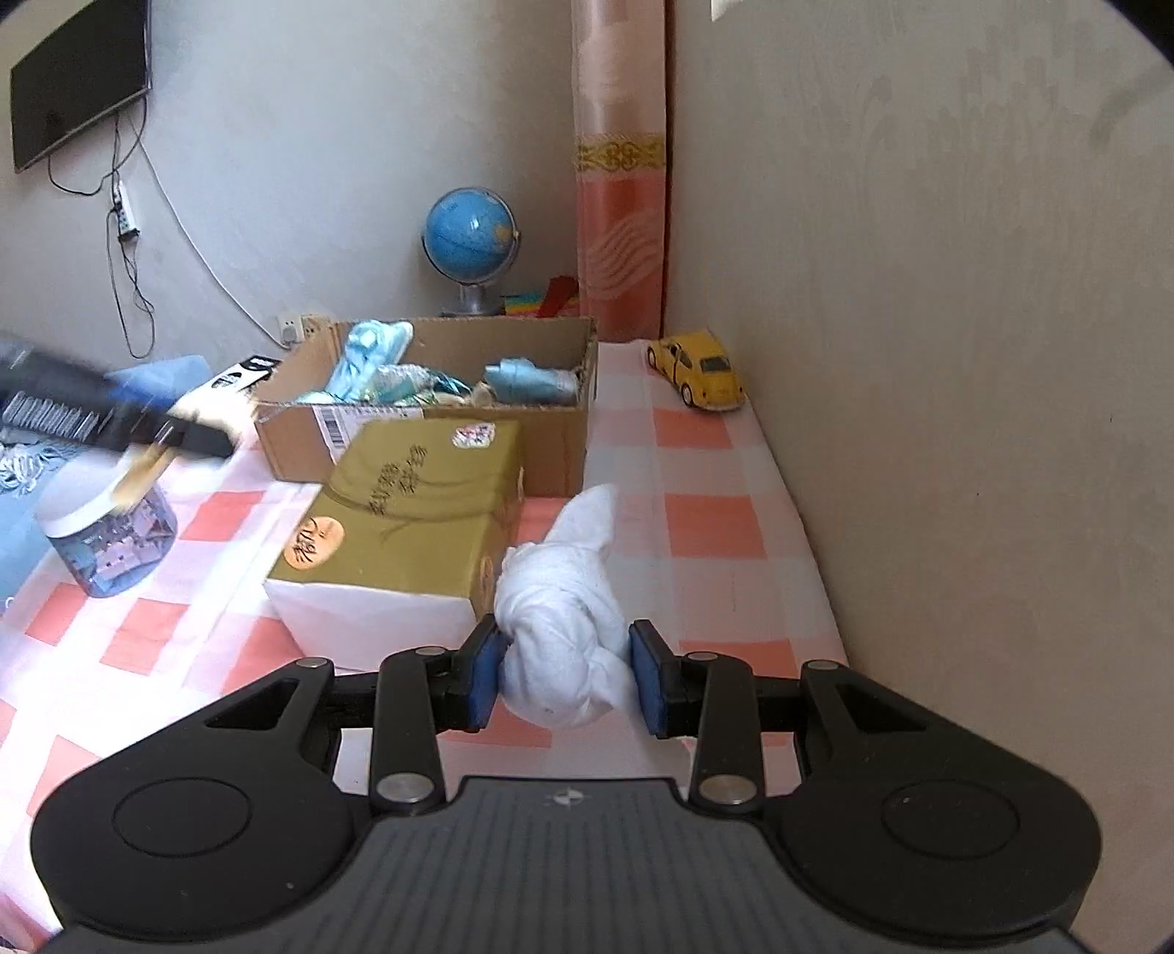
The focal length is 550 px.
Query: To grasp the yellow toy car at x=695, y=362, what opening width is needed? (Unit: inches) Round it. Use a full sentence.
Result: The estimated width of the yellow toy car at x=695, y=362 is 2 in.
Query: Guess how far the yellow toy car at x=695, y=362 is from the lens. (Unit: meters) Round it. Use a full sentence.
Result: Along the camera's viewing axis, the yellow toy car at x=695, y=362 is 0.42 m out.
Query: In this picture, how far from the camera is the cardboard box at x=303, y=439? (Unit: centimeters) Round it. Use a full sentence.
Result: Along the camera's viewing axis, the cardboard box at x=303, y=439 is 33 cm out.
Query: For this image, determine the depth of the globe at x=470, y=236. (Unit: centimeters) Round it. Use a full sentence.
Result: Along the camera's viewing axis, the globe at x=470, y=236 is 102 cm out.
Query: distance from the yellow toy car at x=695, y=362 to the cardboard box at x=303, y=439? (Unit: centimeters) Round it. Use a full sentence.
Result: Measured point to point, the yellow toy car at x=695, y=362 and the cardboard box at x=303, y=439 are 30 cm apart.
